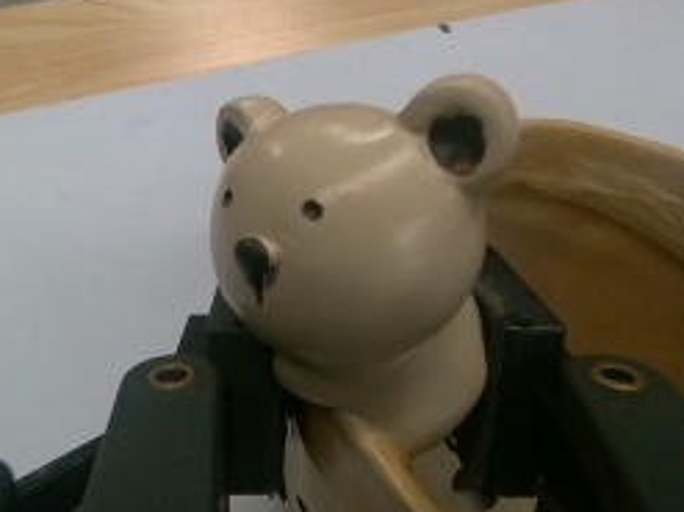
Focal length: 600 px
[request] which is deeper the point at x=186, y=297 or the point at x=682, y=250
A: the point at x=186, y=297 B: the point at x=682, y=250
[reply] A
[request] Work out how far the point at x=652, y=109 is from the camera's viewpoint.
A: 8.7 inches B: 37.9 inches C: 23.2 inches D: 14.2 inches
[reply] A
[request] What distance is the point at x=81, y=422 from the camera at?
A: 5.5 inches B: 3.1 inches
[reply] A
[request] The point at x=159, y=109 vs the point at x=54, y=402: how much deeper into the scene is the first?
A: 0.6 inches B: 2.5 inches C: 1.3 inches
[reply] B
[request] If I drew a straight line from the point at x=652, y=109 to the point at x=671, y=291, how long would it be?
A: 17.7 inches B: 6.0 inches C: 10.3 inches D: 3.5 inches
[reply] B
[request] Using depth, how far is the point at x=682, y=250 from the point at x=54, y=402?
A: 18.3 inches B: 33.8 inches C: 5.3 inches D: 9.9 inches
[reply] C
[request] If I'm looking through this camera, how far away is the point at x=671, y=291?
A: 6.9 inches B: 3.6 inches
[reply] B
